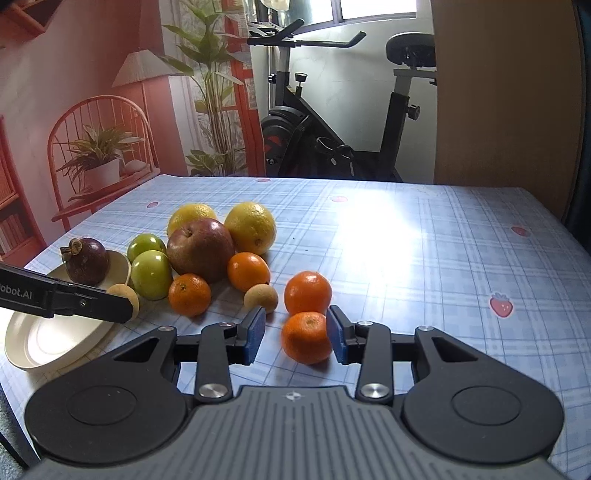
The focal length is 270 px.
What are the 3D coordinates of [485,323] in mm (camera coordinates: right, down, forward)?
(158, 62, 181)

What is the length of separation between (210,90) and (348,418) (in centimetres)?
117.3

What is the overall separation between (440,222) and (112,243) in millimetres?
479

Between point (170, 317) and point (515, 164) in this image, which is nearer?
point (170, 317)

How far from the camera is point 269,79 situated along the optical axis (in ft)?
3.675

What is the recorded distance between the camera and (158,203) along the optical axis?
0.492 m

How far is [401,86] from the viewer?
2.456 feet

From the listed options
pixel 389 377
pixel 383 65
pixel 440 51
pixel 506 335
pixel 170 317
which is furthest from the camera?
pixel 383 65

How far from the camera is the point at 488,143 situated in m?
0.409

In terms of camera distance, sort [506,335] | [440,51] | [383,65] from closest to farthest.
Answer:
[506,335], [440,51], [383,65]

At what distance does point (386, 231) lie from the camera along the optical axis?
0.315 metres

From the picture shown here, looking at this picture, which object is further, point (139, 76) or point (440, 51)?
point (139, 76)

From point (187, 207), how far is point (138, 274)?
10.8cm

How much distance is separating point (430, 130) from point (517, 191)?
738 millimetres

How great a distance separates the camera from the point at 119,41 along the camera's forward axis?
24.24 inches

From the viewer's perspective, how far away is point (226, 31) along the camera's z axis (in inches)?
34.02

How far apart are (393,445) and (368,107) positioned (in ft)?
4.418

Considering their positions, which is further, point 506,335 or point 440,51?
point 440,51

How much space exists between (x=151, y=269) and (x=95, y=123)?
0.834 m

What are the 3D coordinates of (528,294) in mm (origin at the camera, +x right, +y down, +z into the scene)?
(227, 45, 192)

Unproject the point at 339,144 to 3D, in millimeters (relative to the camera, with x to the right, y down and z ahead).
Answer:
(168, -369, 941)

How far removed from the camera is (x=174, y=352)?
0.080 m

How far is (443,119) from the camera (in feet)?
1.498
